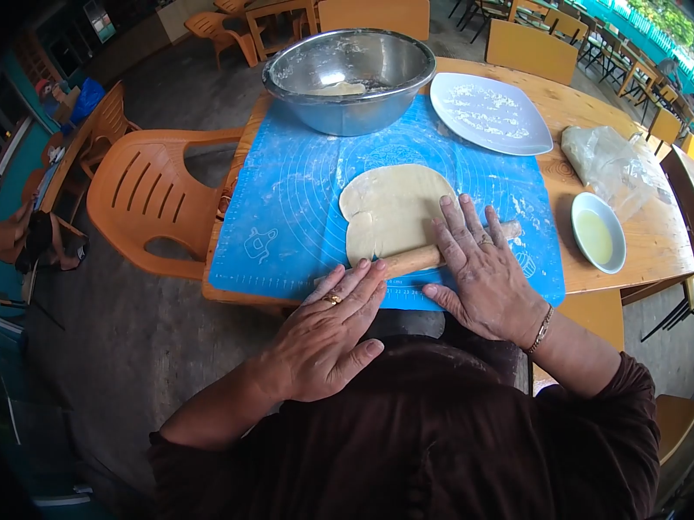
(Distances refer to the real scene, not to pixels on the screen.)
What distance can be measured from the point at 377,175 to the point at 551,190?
287 mm

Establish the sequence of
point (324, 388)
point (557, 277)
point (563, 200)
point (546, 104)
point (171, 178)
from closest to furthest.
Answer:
1. point (324, 388)
2. point (557, 277)
3. point (563, 200)
4. point (546, 104)
5. point (171, 178)

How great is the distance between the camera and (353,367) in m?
0.223

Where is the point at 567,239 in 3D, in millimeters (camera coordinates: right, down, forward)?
(331, -29, 299)

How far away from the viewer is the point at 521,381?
0.489m

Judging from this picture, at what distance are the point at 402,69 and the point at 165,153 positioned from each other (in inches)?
33.21

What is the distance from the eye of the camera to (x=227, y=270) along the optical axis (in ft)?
1.113

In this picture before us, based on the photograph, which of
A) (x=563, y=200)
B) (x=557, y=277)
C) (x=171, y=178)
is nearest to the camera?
(x=557, y=277)

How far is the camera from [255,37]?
4.558 feet

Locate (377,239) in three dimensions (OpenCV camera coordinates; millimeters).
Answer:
(38, -26, 333)

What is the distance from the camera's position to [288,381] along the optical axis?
22.3 cm

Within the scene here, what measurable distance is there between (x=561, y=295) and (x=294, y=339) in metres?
0.349

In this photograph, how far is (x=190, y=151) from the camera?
133.5cm

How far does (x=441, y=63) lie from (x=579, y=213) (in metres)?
0.443

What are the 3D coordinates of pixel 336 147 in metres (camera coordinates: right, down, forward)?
(-0.018, -0.175, 0.391)

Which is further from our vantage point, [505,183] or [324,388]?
[505,183]

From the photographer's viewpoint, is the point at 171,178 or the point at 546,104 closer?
the point at 546,104

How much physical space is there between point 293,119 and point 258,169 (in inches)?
4.84

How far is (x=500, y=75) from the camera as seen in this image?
44.0 centimetres

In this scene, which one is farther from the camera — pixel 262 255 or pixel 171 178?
pixel 171 178

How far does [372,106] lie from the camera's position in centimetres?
31.4

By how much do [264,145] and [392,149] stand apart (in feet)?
0.698

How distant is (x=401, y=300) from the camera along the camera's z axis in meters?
0.306
